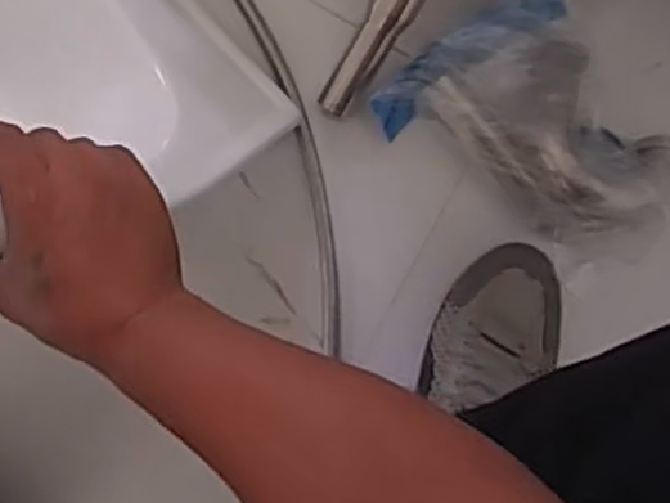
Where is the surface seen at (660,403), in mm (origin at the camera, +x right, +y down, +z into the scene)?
(177, 81, 518)

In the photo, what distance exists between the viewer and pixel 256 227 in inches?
29.79

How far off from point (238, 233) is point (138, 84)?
0.170 meters

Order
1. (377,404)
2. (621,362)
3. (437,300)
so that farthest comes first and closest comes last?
(437,300)
(621,362)
(377,404)

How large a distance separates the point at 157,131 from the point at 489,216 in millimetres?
293

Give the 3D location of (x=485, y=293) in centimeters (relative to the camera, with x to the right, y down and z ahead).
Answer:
(12.2, 3.3, 76.1)

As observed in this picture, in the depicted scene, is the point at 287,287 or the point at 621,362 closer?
the point at 621,362

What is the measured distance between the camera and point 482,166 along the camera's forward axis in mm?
758

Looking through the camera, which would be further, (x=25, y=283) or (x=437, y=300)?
(x=437, y=300)

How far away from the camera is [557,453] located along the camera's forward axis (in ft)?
1.781

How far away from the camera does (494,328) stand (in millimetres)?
754

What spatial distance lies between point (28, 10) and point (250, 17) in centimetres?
17.9

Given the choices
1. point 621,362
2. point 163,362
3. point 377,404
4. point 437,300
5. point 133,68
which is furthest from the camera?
point 437,300

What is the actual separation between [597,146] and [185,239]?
0.339m

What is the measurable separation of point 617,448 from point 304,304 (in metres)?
0.307

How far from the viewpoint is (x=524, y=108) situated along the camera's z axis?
0.736 meters

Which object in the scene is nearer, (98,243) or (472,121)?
(98,243)

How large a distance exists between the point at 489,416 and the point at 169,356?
0.252m

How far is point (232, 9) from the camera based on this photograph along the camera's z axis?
743mm

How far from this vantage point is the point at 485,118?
724 millimetres

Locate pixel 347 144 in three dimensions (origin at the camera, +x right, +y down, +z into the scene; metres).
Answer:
(0.011, -0.091, 0.780)

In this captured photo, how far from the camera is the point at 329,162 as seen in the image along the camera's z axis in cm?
78.2

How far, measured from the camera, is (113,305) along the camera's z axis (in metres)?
0.453
